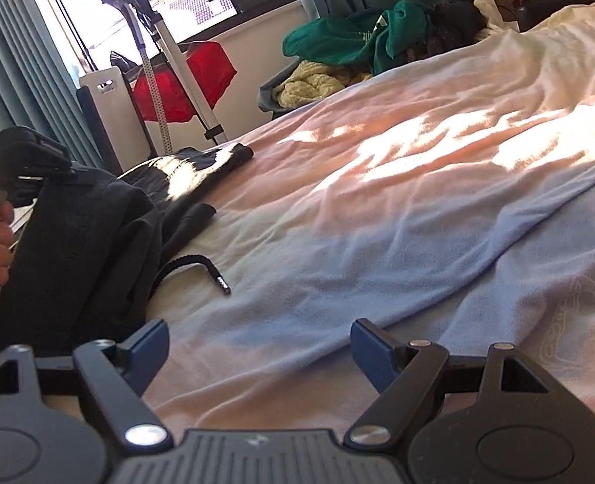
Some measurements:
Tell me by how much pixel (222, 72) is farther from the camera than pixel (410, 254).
99.6 cm
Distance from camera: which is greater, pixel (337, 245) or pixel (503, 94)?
pixel (503, 94)
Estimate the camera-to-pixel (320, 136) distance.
46.8 cm
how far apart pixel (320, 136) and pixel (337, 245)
22.8 cm
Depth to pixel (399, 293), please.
21.8 cm
